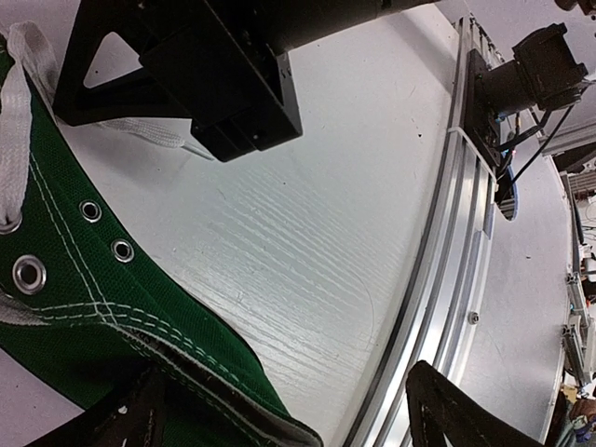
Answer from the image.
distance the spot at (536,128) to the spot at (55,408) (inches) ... 18
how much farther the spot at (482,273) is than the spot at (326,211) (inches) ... 3
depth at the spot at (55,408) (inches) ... 4
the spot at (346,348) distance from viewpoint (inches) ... 7
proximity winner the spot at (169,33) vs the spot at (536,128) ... spot at (169,33)
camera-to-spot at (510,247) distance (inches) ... 12
